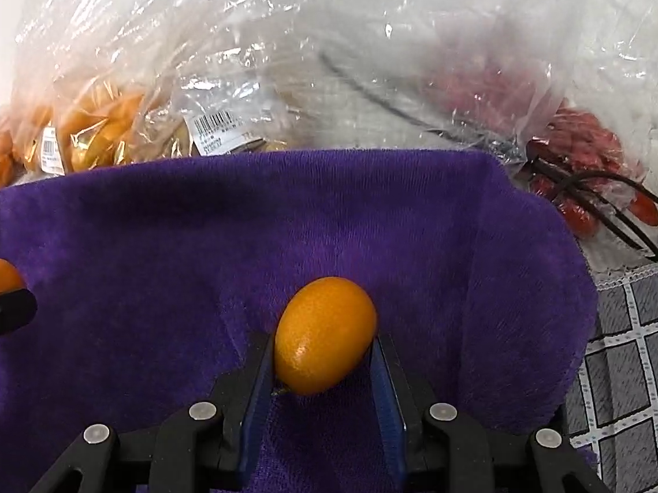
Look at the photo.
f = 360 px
right or left: where does the purple towel located at (153, 269) have to go to get to the oval orange fruit located at (327, 329)?
Answer: Right.
camera-relative depth of the oval orange fruit located at (327, 329) versus the purple towel located at (153, 269): farther or closer?
Answer: Closer.
Is the width of the oval orange fruit located at (327, 329) larger than 0.015 m?
Answer: Yes.
